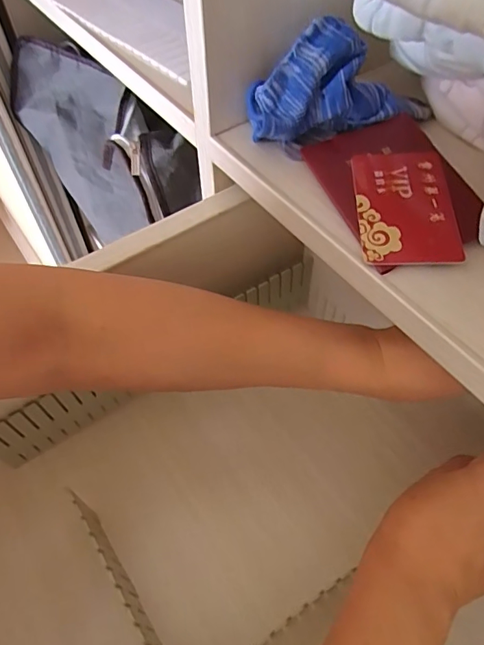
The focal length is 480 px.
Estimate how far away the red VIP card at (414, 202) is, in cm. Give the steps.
Edge pixels: (351, 159), (464, 260)
Physical size ≈ 8.9 cm
Size in pixels = √((464 − 351)² + (260 − 159)²) = 152 px
Depth = focal length × physical size ÷ size in pixels = 480 × 8.9 ÷ 152 = 28.1 cm
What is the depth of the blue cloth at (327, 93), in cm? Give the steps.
Edge pixels: (254, 142), (422, 102)
Physical size ≈ 11.4 cm
Size in pixels = √((422 − 254)² + (142 − 102)²) = 173 px
Depth = focal length × physical size ÷ size in pixels = 480 × 11.4 ÷ 173 = 31.6 cm
